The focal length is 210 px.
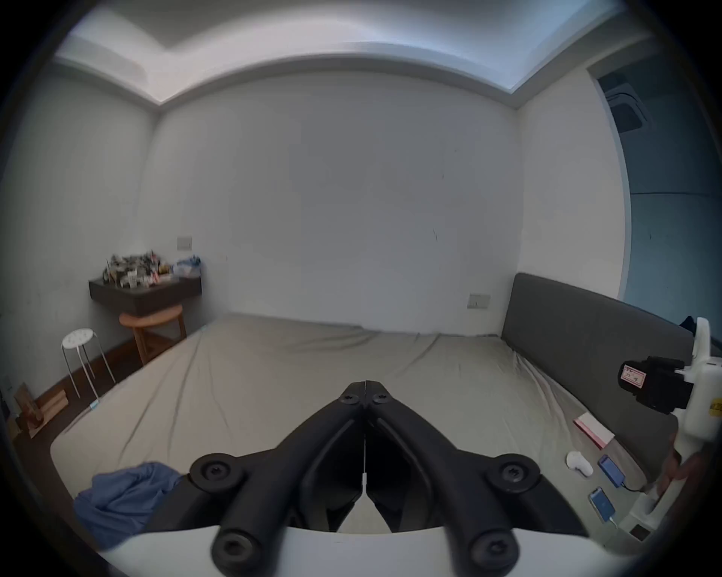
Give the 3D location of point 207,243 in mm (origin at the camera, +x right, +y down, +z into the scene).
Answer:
(-1162, -349, 1323)

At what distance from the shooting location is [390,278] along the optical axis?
1.34 metres

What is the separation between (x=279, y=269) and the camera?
4.428 ft

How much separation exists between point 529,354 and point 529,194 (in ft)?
3.72

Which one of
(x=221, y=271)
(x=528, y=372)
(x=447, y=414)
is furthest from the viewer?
(x=221, y=271)

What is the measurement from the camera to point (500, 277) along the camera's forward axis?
1306mm

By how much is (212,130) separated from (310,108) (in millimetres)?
855

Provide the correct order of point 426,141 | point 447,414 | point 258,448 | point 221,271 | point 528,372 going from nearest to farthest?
point 258,448 → point 447,414 → point 528,372 → point 426,141 → point 221,271

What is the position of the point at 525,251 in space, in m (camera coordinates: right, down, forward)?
(1.198, -0.275, 1.257)

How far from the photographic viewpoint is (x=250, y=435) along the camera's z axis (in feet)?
1.55

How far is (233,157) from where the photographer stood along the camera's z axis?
119.1 cm

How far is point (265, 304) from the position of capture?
140.6 centimetres

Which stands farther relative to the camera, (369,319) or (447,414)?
(369,319)

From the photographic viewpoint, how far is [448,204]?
4.026 ft

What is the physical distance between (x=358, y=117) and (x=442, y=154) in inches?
24.02

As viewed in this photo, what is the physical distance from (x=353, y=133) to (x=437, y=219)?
78.3 centimetres

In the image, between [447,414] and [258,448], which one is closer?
[258,448]

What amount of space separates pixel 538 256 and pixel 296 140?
5.935 feet

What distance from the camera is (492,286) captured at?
4.332ft

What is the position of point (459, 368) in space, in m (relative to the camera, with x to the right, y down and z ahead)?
(0.498, 0.403, 0.972)

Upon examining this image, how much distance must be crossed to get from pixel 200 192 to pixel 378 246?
1.44 metres

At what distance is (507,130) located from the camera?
3.521 feet

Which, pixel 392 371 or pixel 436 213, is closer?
pixel 392 371
